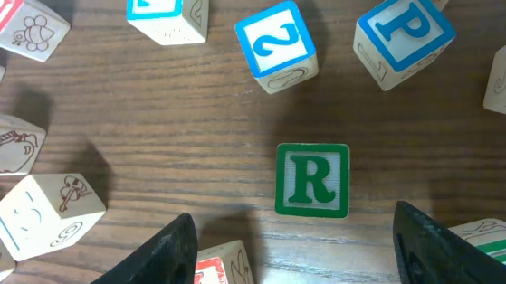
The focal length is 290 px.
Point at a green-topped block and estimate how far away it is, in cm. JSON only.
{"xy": [311, 164], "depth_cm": 12.1}
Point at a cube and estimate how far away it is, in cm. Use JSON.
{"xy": [277, 46], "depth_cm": 13.0}
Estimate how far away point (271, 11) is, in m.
0.13
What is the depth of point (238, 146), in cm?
15.8
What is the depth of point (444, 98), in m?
0.14
